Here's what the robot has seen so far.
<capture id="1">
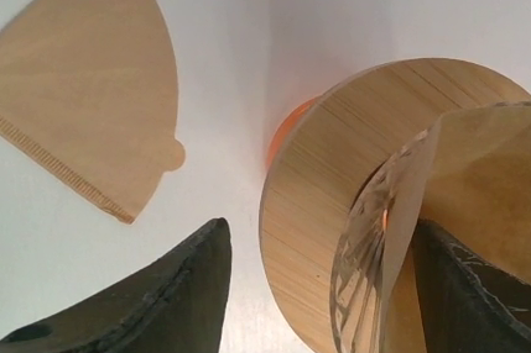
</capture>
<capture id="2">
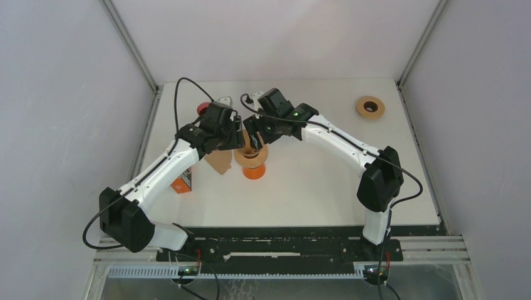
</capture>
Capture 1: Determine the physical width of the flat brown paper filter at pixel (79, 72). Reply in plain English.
The span of the flat brown paper filter at pixel (79, 72) from edge to edge is 4.5 inches.
